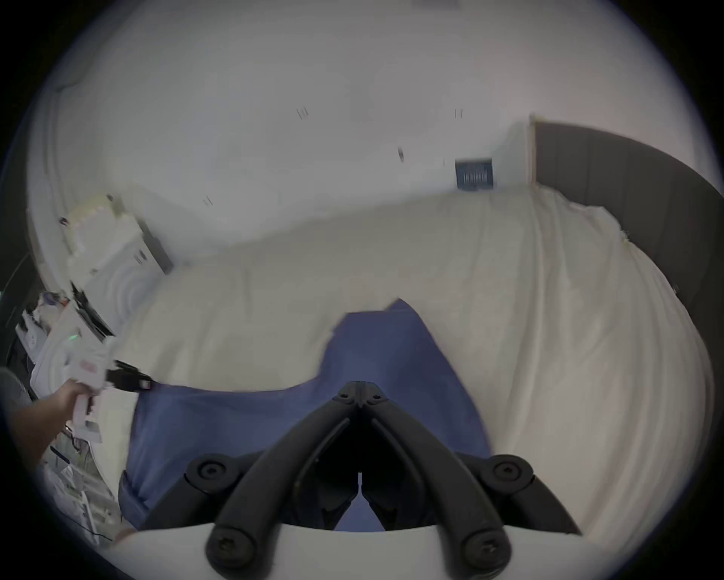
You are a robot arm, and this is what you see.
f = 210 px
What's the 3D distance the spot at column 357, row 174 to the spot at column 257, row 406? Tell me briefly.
About 84.8 centimetres.

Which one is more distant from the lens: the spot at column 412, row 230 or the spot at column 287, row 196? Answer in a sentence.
That's the spot at column 287, row 196.

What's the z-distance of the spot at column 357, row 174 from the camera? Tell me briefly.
About 79.6 centimetres.

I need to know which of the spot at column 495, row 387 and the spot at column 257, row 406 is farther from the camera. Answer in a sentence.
My answer is the spot at column 257, row 406.

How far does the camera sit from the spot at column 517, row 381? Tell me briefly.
About 19.6 centimetres.

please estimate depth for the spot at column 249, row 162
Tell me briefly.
Somewhere near 75.0 centimetres.

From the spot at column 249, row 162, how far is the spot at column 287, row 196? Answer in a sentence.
I get 24.6 centimetres.

